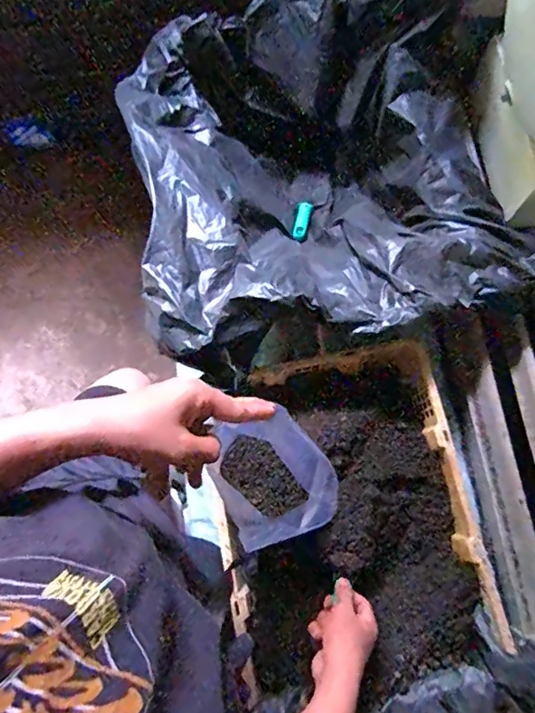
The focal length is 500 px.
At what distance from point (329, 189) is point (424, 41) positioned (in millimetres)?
303

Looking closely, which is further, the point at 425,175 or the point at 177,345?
the point at 425,175

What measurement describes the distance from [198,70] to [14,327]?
986 mm

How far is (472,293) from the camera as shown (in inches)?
30.12

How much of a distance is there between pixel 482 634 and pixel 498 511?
232 mm

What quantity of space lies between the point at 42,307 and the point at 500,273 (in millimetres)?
1273

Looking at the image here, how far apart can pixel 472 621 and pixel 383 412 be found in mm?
305

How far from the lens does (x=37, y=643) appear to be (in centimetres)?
25.9

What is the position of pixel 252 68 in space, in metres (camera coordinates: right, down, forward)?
(-0.027, -0.509, 0.876)

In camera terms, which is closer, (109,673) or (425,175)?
(109,673)

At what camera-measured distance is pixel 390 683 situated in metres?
0.656

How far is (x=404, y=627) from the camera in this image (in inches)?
27.65

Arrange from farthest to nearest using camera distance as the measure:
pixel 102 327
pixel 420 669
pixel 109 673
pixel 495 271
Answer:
pixel 102 327
pixel 495 271
pixel 420 669
pixel 109 673

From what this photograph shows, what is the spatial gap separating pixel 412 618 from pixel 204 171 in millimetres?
718

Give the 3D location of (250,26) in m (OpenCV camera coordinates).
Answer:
(-0.030, -0.572, 0.859)

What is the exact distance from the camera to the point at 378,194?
0.882m

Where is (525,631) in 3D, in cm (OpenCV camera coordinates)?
(40.3, 42.9, 78.2)

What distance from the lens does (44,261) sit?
150.3 centimetres

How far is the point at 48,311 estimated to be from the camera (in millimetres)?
1523

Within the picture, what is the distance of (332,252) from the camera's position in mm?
870

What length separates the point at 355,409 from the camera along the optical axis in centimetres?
78.3

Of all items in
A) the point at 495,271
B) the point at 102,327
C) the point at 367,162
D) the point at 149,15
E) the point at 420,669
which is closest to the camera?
the point at 420,669

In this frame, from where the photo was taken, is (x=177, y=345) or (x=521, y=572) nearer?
(x=177, y=345)
